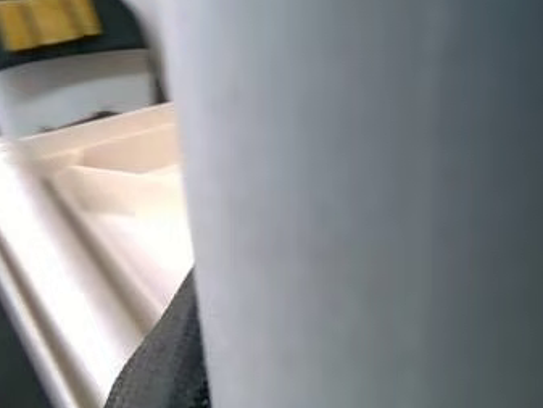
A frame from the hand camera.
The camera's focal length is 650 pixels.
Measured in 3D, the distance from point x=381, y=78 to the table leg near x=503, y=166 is 11mm.
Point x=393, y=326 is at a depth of 51mm.
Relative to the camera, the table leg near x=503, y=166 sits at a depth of 44mm.
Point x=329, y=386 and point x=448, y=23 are 32mm apart.
